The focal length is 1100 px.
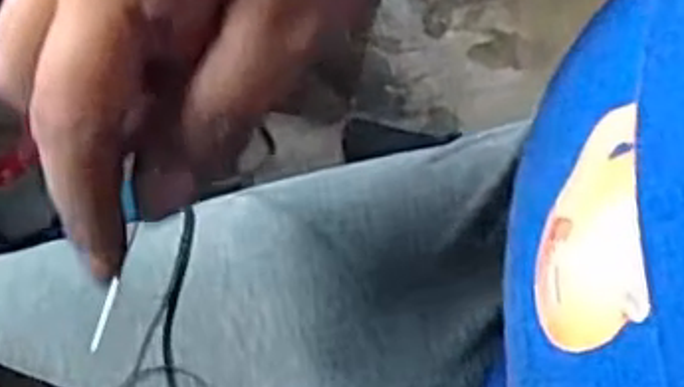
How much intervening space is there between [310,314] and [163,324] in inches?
1.70

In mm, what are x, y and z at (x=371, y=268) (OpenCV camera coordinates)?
(9, 22, 327)

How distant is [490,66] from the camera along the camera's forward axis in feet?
2.997

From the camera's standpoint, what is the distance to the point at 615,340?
0.696 feet

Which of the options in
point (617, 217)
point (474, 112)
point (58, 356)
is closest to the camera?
point (617, 217)

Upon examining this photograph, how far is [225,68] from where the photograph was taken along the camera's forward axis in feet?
0.809

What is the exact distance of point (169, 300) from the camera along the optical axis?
12.75 inches

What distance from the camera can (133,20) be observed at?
23.9 centimetres

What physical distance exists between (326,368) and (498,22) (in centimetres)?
67.1

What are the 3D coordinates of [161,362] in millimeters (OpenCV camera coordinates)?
(-52, 49, 316)

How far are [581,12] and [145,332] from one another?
72.9 centimetres

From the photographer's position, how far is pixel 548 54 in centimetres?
94.4

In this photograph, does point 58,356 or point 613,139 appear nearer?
point 613,139

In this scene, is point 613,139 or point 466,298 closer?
point 613,139

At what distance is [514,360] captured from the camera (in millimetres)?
254

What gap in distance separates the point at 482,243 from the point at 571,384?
0.104m

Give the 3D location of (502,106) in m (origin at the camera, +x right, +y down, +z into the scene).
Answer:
(0.127, -0.069, 0.885)

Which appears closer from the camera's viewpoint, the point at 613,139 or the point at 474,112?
the point at 613,139

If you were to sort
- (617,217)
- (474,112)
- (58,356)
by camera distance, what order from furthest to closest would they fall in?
(474,112) → (58,356) → (617,217)

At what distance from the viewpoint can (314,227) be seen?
33.8 centimetres

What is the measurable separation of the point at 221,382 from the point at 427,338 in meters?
0.061

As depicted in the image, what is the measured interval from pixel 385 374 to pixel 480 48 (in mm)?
644

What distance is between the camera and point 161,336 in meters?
0.320
